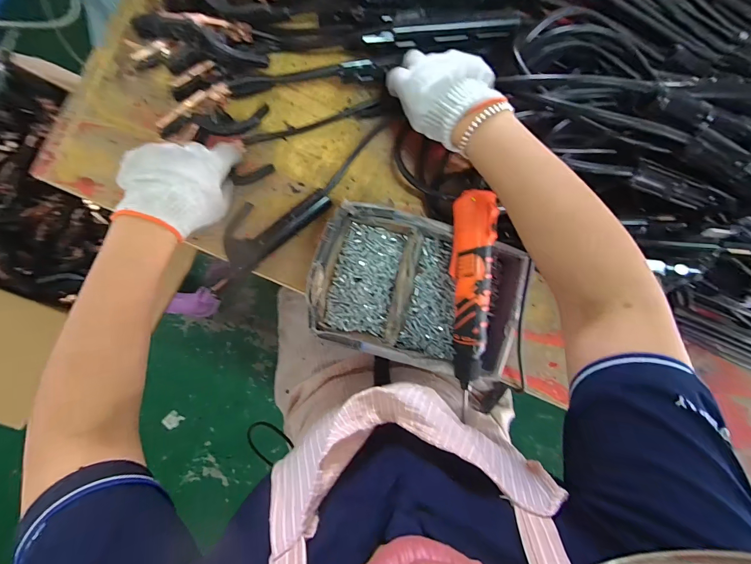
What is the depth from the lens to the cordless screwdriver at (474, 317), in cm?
40.4
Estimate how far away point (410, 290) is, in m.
0.407
